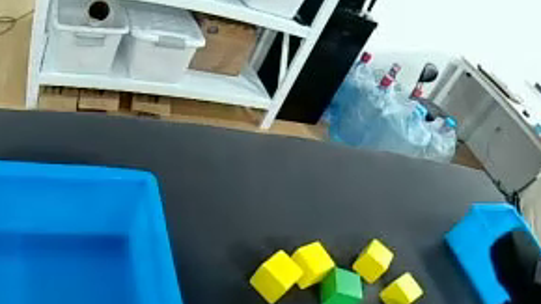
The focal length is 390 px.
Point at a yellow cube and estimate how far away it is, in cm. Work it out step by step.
Position in the image: (282, 271)
Opposite edges: (259, 293), (292, 260)
Size in the image = sqrt((292 - 259)^2 + (293 - 260)^2) = 47 px
Real size: about 4.1 cm
Distance from the camera = focal length * real size / size in the image = 390 * 4.1 / 47 = 34.0 cm
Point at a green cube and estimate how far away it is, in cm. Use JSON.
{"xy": [340, 286], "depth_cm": 35.4}
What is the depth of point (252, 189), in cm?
43.8
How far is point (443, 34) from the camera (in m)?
2.19
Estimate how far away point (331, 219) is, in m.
0.46
